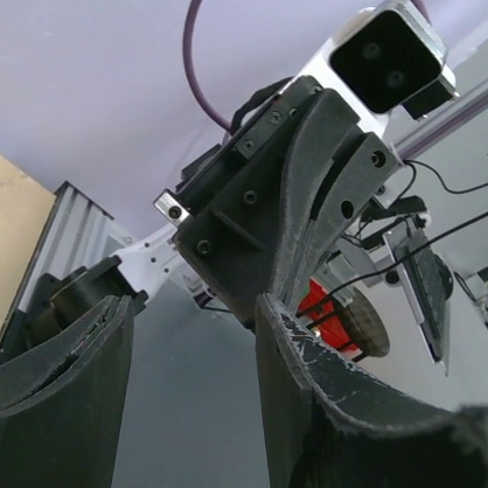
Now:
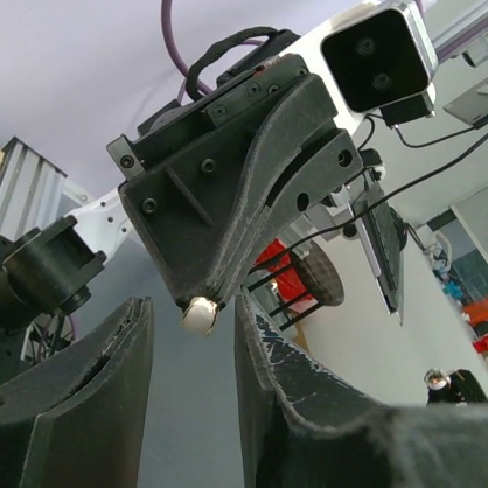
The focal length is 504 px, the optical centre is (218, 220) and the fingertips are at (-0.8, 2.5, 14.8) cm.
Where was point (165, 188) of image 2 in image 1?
[214, 228]
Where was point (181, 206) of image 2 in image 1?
[231, 242]
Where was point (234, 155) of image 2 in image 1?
[271, 183]
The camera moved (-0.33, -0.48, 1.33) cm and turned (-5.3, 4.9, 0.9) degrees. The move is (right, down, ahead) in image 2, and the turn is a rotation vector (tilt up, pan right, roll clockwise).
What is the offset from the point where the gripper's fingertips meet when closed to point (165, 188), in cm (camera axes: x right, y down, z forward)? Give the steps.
In image 1: (214, 228)
Lens distortion: small
With the camera's turn undone = (214, 228) rotated by (5.3, -4.9, -0.9) degrees = (170, 182)
Parallax in y = 182 − 188 = -6 px, too small to triangulate
Depth ≈ 21.0 cm
Right of the camera = (x − centre x) × depth / focal length = (165 − 218) × 21.0 / 504 = -2.2 cm
Down from the camera = (y − centre y) × depth / focal length = (188 − 220) × 21.0 / 504 = -1.3 cm
Offset = (right, down, depth) − fingertips = (-2.2, -1.3, 21.0) − (-0.8, 2.5, 14.8) = (-1.4, -3.8, 6.2) cm
Between the fingers? no
